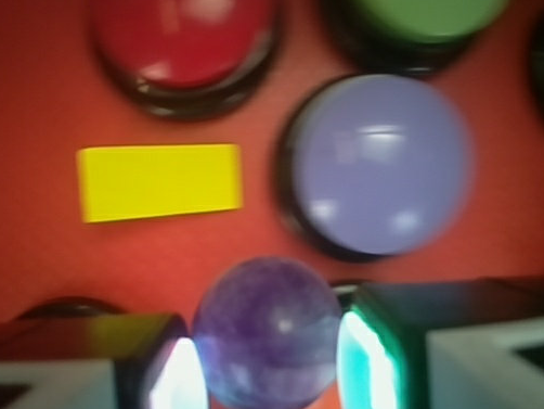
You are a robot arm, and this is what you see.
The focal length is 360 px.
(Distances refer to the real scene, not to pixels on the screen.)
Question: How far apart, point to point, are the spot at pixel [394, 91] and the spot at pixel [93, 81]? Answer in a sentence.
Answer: The real-world distance between the spot at pixel [394, 91] and the spot at pixel [93, 81] is approximately 5.1 inches.

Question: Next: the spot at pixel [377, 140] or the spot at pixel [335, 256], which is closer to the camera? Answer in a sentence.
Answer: Measured from the camera, the closer of the spot at pixel [377, 140] and the spot at pixel [335, 256] is the spot at pixel [377, 140].

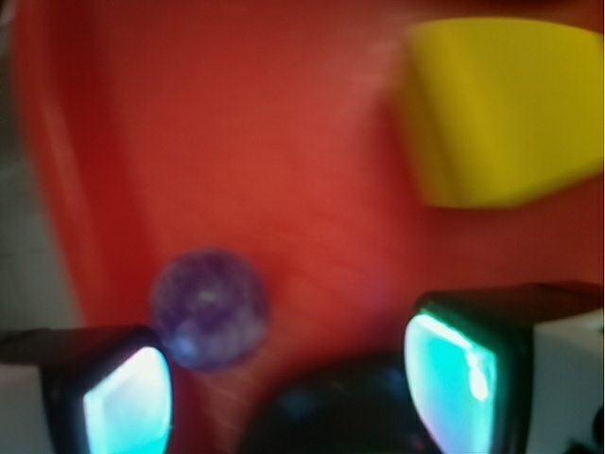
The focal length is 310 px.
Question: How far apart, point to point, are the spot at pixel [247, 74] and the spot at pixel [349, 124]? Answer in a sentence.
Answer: The real-world distance between the spot at pixel [247, 74] and the spot at pixel [349, 124] is approximately 1.2 inches.

